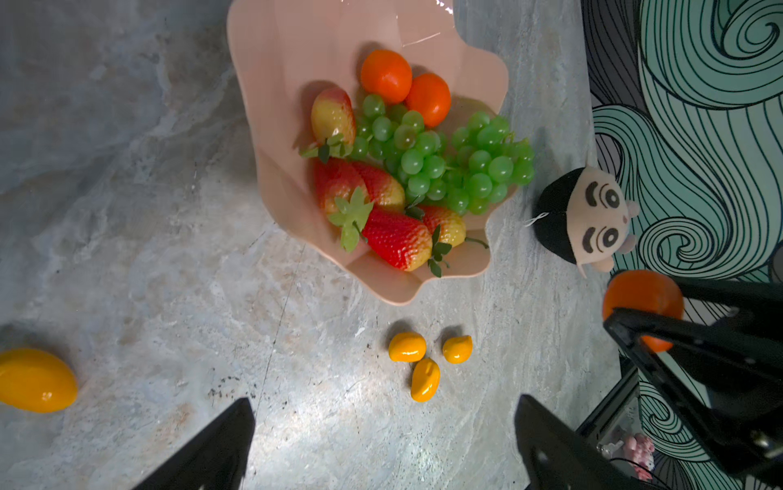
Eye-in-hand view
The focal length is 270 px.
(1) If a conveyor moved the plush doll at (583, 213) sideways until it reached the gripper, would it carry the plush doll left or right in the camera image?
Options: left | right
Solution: left
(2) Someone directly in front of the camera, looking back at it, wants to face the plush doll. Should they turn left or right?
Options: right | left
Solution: left
